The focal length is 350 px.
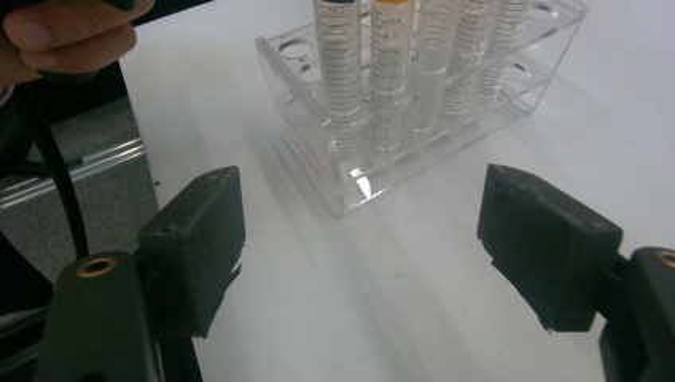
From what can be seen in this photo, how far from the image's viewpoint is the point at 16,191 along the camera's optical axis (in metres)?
1.105

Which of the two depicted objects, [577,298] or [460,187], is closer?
[577,298]

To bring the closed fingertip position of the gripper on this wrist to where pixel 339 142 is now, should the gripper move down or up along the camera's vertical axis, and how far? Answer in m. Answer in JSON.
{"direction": "up", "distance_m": 0.028}

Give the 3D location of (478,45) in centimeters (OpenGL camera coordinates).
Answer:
(6.7, 6.9, -16.4)

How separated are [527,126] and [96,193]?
1230 millimetres

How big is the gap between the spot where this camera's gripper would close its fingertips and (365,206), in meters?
0.090

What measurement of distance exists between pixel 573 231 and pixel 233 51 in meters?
0.295

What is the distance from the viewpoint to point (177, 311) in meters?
0.072

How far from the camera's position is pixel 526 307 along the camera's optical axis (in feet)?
0.538

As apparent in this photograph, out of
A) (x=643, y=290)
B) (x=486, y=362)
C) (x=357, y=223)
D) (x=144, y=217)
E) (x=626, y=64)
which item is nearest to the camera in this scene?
(x=643, y=290)

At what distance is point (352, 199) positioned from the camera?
20.3 centimetres

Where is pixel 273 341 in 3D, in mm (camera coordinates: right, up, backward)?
(-31, -72, -165)

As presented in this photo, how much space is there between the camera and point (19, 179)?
1133mm

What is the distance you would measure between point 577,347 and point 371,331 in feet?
0.300

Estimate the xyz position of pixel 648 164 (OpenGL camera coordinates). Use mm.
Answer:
(185, 16, -204)

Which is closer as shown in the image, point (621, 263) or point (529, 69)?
point (621, 263)

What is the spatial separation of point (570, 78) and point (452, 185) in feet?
0.445

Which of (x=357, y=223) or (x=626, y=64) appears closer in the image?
(x=357, y=223)

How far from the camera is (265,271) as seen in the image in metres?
0.185

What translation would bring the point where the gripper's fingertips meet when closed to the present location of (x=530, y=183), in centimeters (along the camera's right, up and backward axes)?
(4.0, 0.8, 2.6)

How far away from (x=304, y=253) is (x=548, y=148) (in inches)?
6.47

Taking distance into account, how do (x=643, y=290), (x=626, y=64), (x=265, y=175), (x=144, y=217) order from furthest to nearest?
1. (x=144, y=217)
2. (x=626, y=64)
3. (x=265, y=175)
4. (x=643, y=290)

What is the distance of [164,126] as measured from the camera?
25.3cm

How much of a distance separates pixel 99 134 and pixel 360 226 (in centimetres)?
134.4

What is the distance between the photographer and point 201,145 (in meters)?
0.240

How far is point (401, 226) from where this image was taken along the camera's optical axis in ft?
0.635

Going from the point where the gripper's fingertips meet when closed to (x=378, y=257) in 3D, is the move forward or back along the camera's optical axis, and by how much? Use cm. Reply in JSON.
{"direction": "forward", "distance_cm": 7.2}
